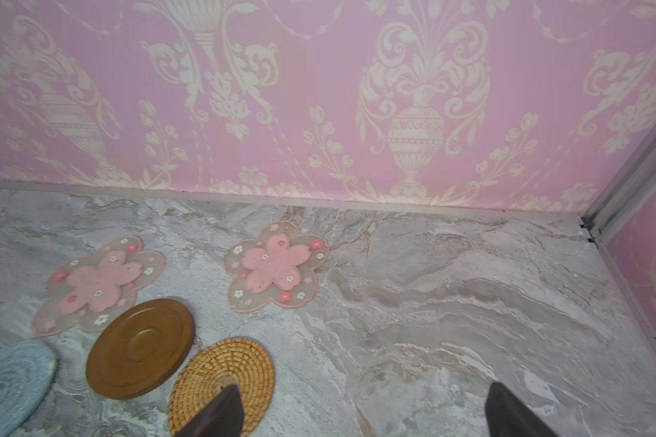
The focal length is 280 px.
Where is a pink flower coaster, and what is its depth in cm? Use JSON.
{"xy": [273, 263], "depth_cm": 40.6}
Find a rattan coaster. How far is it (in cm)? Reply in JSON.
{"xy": [234, 361], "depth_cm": 31.7}
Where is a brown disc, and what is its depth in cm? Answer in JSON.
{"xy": [141, 348], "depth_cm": 32.7}
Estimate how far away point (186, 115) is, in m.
0.42
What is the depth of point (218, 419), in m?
0.08
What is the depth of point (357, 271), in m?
0.40
